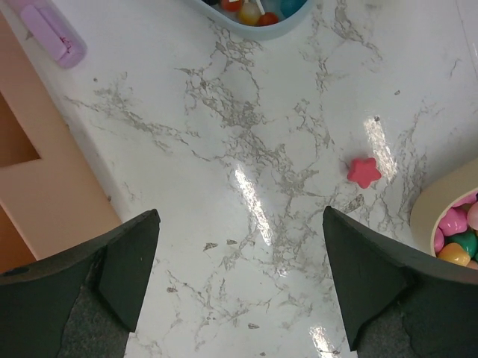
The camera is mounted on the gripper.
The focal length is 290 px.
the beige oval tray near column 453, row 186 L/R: right
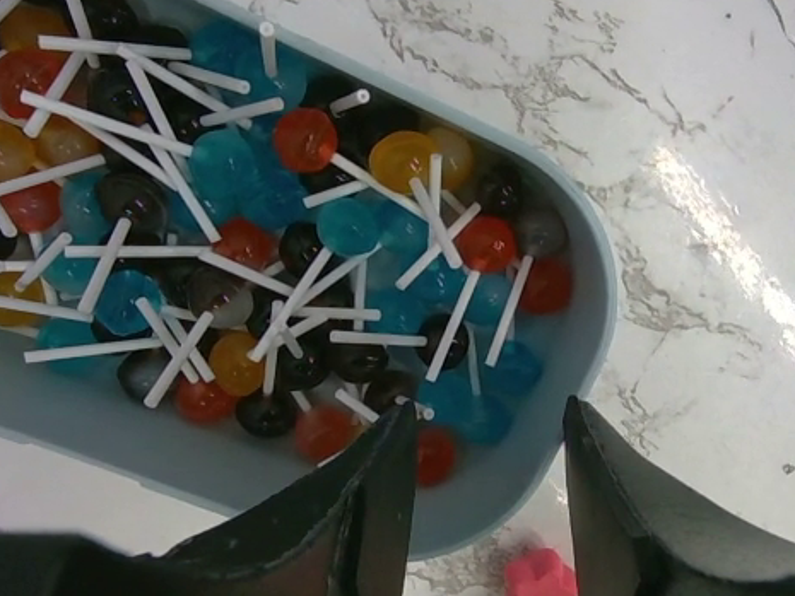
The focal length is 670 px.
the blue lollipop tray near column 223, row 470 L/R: left
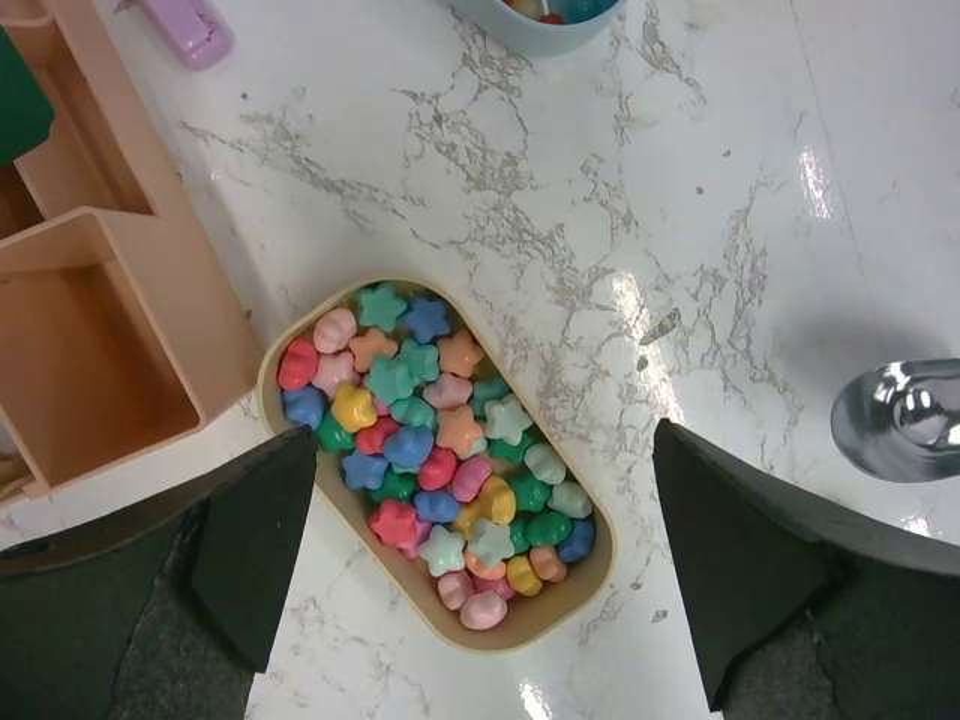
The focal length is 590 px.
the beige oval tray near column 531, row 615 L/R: right
